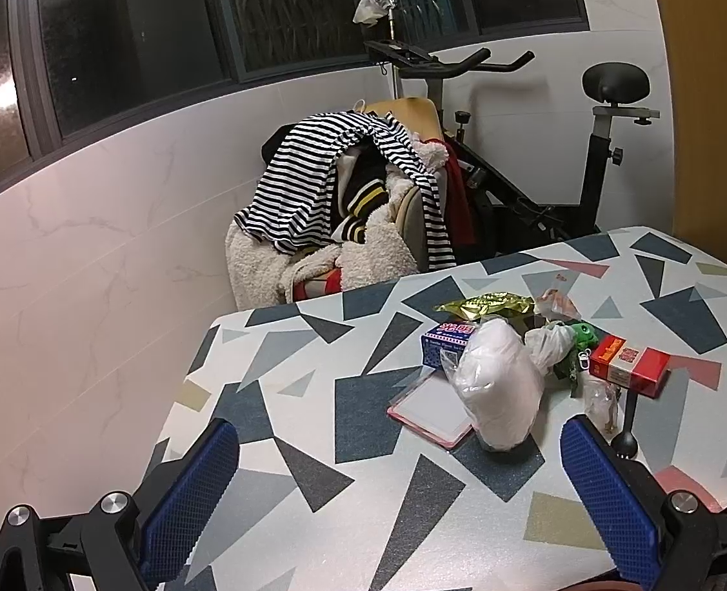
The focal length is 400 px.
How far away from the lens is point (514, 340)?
1.154 feet

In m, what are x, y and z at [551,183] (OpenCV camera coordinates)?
(0.712, -0.434, 1.351)

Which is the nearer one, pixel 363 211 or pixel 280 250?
pixel 363 211

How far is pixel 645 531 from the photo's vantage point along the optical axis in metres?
0.055

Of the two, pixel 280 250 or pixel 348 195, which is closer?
pixel 348 195

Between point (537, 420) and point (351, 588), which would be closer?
point (351, 588)

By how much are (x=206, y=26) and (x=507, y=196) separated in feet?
4.222

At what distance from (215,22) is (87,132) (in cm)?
64.5

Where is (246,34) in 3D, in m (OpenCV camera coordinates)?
(-0.503, -1.072, 1.328)

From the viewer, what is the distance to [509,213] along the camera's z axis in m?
1.212

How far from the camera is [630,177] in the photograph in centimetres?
111.4

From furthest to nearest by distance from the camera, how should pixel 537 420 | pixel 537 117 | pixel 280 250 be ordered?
1. pixel 537 117
2. pixel 280 250
3. pixel 537 420

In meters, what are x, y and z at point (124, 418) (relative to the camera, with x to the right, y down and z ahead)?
(-0.746, 0.370, 1.023)

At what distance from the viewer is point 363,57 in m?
1.625

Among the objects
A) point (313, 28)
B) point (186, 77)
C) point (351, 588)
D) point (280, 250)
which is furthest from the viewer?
point (313, 28)

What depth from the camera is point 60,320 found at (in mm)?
851

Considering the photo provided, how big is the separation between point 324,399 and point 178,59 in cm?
131.6

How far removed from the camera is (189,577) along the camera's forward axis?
0.293 meters

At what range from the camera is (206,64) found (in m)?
1.205

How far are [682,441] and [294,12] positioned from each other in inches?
77.16

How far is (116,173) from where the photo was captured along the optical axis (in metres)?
0.914

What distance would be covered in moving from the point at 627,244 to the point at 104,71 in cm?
154.0

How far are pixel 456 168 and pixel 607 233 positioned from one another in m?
0.510
